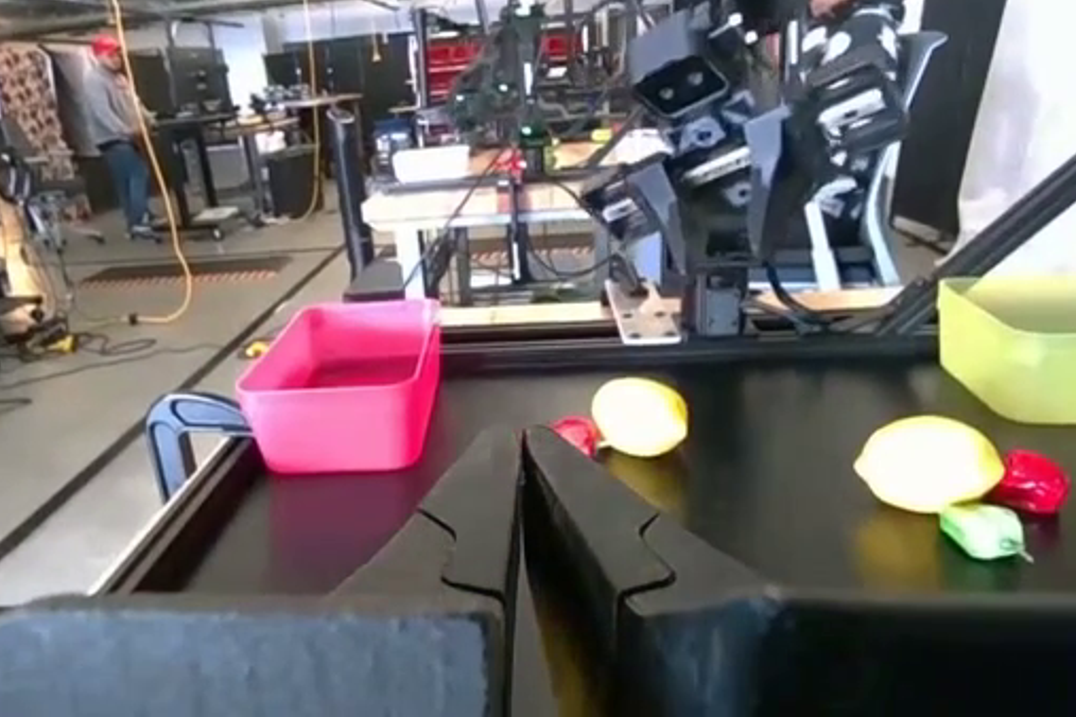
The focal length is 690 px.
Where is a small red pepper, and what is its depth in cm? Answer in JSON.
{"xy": [1034, 486], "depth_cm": 36.7}
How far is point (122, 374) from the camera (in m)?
3.04
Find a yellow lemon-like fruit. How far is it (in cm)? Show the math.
Location: (930, 465)
Endpoints: (929, 416), (929, 512)
Size in pixels = 512 − 416 = 96 px
True size ≈ 5.2 cm
Depth = focal length × true size / size in pixels = 690 × 5.2 / 96 = 37.4 cm
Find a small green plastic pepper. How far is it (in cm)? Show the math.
Location: (981, 527)
Endpoints: (984, 559), (987, 506)
Size in pixels = √((987 − 984)² + (559 − 506)²) = 53 px
True size ≈ 2.6 cm
Depth = focal length × true size / size in pixels = 690 × 2.6 / 53 = 33.8 cm
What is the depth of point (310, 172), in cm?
534.0
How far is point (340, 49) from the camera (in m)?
4.62
